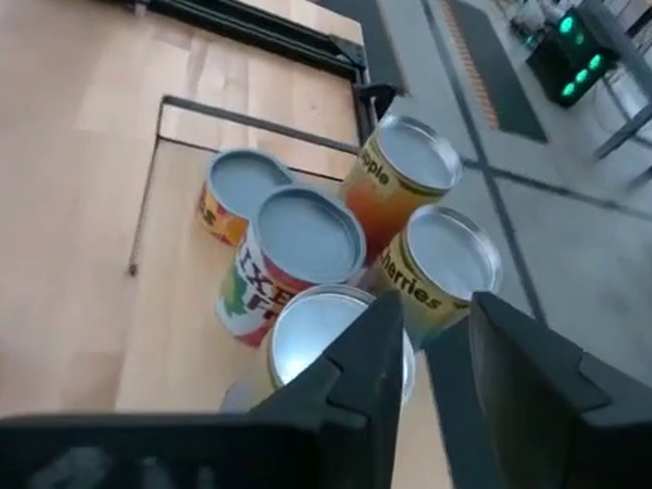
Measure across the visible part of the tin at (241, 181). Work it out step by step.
True size: about 6.8 cm
Edges: (203, 225), (266, 155)
Size in the image = sqrt((266 - 203)^2 + (225 - 155)^2) = 94 px
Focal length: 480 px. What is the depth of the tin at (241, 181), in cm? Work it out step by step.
Distance = focal length * true size / size in the image = 480 * 6.8 / 94 = 34.7 cm
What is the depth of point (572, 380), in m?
0.07
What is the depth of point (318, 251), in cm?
26.0
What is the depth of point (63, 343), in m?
0.38
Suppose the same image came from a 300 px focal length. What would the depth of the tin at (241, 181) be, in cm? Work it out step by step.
Distance = focal length * true size / size in the image = 300 * 6.8 / 94 = 21.7 cm
